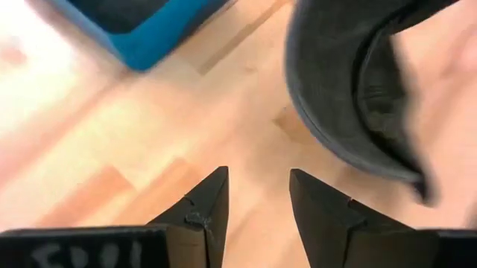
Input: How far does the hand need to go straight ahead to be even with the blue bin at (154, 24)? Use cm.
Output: The blue bin at (154, 24) is 14.2 cm ahead.
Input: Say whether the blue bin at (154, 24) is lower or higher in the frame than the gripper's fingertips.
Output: The blue bin at (154, 24) is higher in the frame.
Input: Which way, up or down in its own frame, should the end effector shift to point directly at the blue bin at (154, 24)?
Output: It's up.
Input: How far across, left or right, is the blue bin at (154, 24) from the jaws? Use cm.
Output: Probably 8.8 cm to the left.
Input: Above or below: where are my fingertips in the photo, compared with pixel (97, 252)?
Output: In the photo, the fingertips are above pixel (97, 252).
